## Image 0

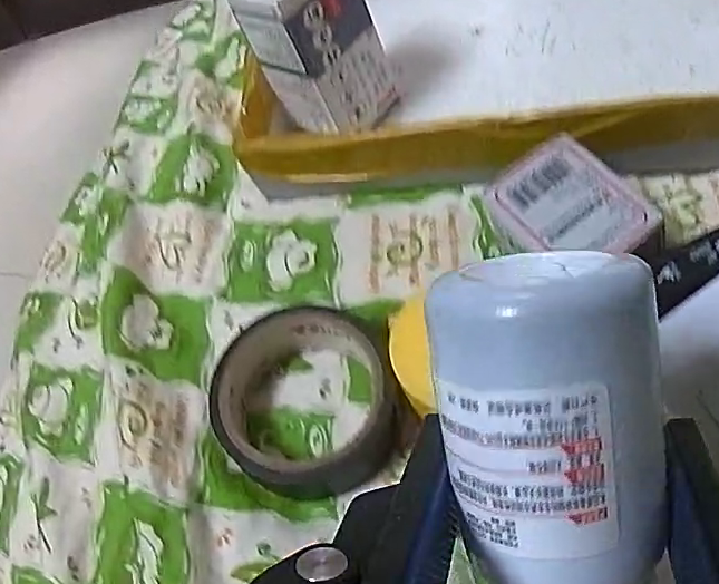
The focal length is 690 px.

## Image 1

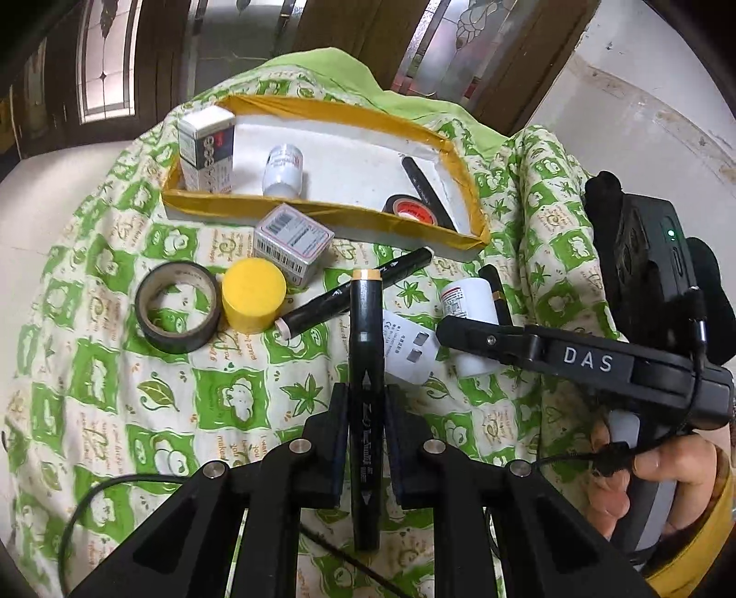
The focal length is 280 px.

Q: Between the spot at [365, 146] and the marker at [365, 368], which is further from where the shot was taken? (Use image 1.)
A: the spot at [365, 146]
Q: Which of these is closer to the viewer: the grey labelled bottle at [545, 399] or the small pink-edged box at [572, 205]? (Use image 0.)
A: the grey labelled bottle
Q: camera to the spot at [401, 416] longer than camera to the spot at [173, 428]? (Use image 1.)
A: no
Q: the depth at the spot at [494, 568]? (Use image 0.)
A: 101 mm
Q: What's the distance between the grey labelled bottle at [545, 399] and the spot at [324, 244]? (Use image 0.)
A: 173 mm
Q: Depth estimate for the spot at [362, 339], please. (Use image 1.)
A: 109 mm
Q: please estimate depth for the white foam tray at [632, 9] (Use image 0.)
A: 267 mm
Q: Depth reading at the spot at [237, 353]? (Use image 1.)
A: 162 mm
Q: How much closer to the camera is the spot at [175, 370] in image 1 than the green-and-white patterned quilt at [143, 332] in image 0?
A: 101 mm
